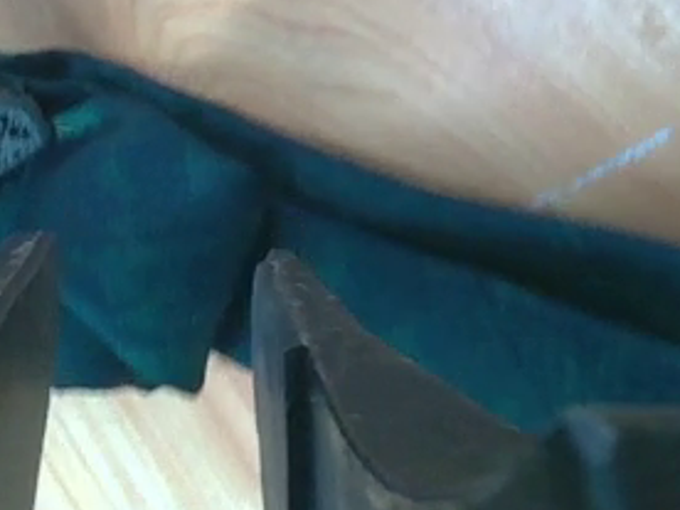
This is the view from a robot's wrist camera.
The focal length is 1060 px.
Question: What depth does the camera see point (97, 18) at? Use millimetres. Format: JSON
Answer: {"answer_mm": 192}

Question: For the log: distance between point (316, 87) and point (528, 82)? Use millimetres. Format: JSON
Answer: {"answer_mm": 36}

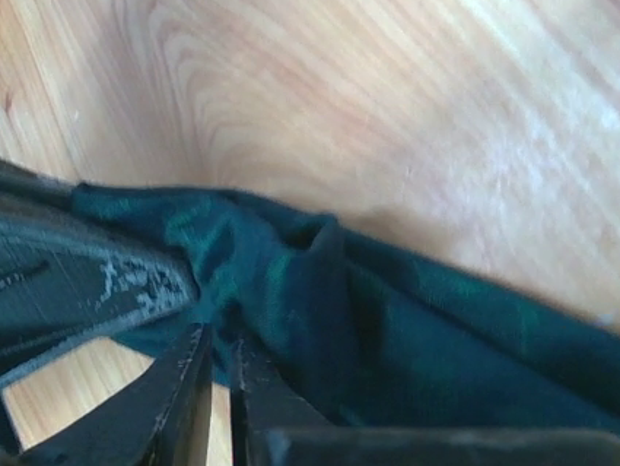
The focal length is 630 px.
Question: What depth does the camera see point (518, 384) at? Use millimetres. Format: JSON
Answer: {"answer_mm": 124}

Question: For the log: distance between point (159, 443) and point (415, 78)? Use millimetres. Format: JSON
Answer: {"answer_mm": 93}

